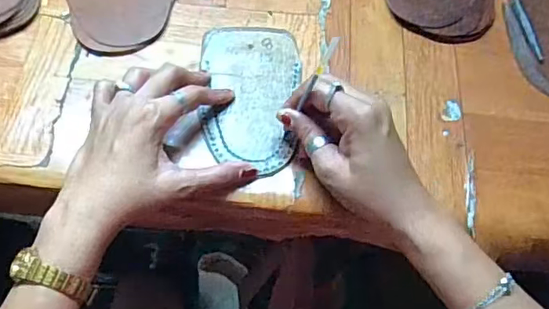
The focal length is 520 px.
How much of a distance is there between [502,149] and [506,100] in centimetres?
5.3

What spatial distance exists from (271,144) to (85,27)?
0.667 ft

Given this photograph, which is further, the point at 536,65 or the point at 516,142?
the point at 536,65

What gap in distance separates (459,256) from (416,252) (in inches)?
1.07

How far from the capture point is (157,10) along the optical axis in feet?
1.57

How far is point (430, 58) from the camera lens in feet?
1.60

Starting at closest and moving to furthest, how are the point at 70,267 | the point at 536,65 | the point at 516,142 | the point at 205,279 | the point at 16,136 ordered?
the point at 70,267
the point at 16,136
the point at 516,142
the point at 536,65
the point at 205,279

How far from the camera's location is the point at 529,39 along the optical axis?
50.7cm

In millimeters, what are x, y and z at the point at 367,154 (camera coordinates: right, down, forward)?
(62, 0, 357)

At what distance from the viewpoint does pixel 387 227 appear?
367 mm

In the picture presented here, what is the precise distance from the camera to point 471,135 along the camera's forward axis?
0.45 m

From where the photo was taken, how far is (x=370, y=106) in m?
0.35

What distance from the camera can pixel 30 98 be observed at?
42.2 centimetres

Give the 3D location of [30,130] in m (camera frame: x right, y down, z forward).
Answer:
(-0.198, -0.019, 0.410)

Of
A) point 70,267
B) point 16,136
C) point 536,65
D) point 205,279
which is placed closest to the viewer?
point 70,267

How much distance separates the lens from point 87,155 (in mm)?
375

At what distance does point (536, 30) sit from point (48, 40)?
458 millimetres

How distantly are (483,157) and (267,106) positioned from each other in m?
0.18

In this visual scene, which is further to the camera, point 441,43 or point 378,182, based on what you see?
point 441,43

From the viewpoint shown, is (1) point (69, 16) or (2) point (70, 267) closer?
(2) point (70, 267)

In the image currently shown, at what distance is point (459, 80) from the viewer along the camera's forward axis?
0.48 m

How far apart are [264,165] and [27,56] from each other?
0.23 m

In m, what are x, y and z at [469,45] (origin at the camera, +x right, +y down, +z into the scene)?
(0.183, -0.103, 0.500)
